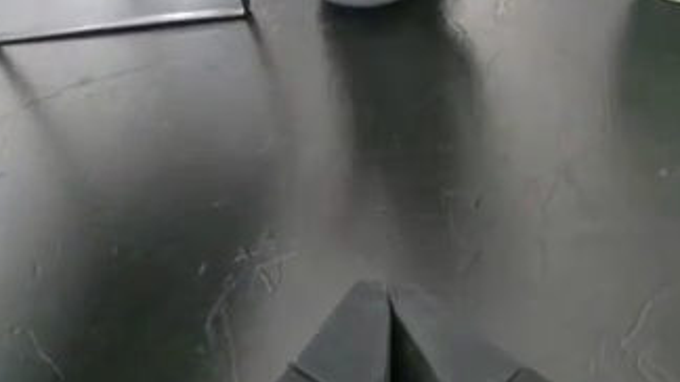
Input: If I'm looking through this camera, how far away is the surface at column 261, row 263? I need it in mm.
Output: 288 mm
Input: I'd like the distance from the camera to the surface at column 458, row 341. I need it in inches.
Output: 3.2 in
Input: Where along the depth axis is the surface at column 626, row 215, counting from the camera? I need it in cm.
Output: 26.8 cm
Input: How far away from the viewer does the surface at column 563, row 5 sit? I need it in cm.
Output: 37.9 cm
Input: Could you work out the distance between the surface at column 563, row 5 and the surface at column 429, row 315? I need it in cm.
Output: 33.1 cm
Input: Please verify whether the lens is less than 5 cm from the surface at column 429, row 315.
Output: no
